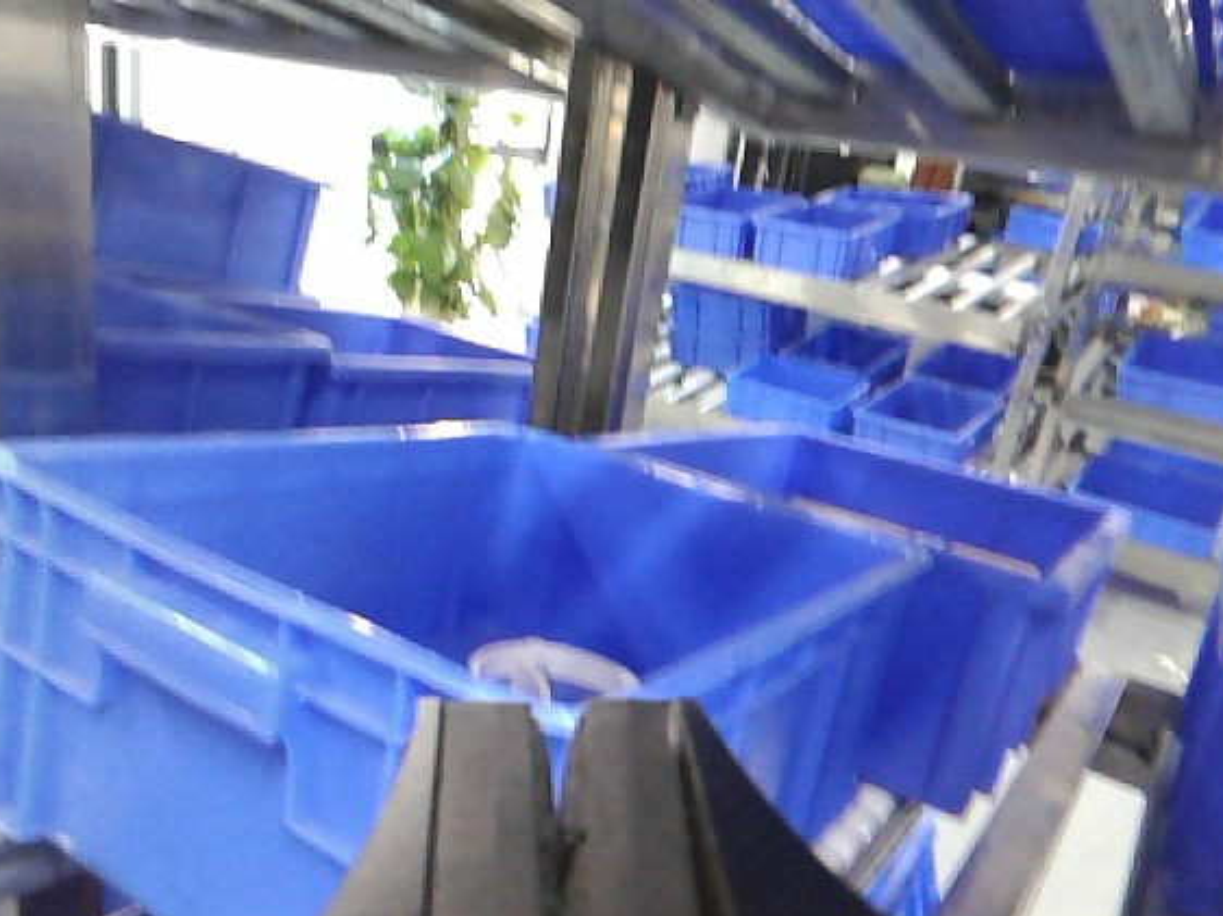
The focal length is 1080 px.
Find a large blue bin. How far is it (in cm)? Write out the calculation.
Position in the image: (188, 212)
Opposite edges: (179, 276), (208, 149)
Apparent size = √((208 − 179)² + (276 − 149)²) = 130 px
Actual size ≈ 15.5 cm
Depth = focal length × actual size ÷ apparent size = 1080 × 15.5 ÷ 130 = 128.8 cm
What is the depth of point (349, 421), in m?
0.947
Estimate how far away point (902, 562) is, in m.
0.646
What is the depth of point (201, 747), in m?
0.411
